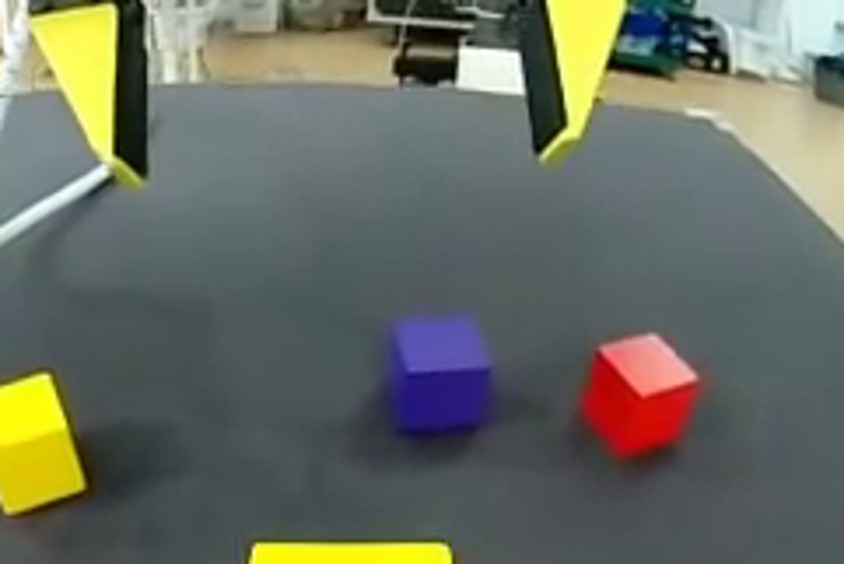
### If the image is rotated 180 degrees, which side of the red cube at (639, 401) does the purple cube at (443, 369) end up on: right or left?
Right

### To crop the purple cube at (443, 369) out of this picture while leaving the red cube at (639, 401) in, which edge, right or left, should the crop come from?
Left

